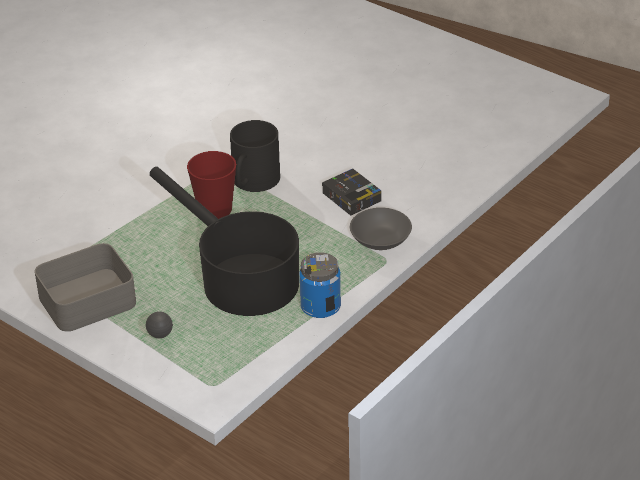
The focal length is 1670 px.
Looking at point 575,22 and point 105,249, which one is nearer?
point 105,249

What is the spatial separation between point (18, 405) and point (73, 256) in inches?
48.66

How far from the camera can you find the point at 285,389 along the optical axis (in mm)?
4050

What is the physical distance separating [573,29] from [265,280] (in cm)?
260.5

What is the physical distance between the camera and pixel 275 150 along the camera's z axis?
307.5cm

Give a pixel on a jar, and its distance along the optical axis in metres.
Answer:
[320,285], 2.775 metres

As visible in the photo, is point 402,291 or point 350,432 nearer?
point 350,432

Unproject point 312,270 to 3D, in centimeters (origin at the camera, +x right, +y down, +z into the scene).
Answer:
(-1.2, 5.1, 277.5)

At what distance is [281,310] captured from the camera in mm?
2845

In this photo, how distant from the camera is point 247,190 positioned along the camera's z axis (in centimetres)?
310.8

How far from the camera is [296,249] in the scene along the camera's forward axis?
282.1 cm

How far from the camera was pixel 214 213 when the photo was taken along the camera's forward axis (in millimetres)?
3032

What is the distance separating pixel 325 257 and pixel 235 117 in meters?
0.594

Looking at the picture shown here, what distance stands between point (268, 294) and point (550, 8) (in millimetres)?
2586

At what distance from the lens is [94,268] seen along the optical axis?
292.5 cm

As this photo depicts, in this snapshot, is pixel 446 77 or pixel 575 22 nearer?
pixel 446 77

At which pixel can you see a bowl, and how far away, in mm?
(380, 228), 3007 mm

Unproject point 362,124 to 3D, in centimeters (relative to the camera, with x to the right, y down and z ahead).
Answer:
(8.3, -22.6, 327.0)

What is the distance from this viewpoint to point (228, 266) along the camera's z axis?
2933 millimetres
